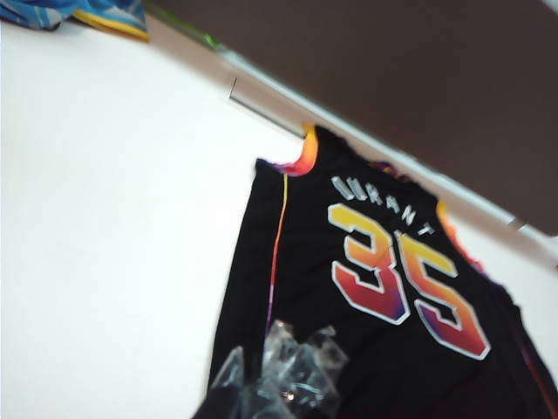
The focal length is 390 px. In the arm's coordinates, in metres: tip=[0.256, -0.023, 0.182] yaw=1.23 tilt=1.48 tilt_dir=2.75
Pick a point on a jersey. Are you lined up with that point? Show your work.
Jersey: pixel (345, 246)
Going straight down, the gripper lands: below the picture
Offset right in the picture ≈ 0.174 m
Offset up in the picture ≈ 0.304 m
Picture right, in the arm's axes = (cos(yaw), sin(yaw)) = (cos(1.23), sin(1.23)) = (0.334, 0.942)
Picture up, in the arm's axes = (-sin(yaw), cos(yaw)) = (-0.942, 0.334)
Move = offset right × picture right + offset up × picture up = 0.174 × (0.334, 0.942) + 0.304 × (-0.942, 0.334) = (-0.228, 0.265) m
Goal = tip + move = (0.256, -0.023) + (-0.228, 0.265) = (0.028, 0.242) m
Distance to move = √((-0.228)² + 0.265²) = 0.350 m
Lined up (within 0.02 m)? 0.350 ≥ 0.02, so no
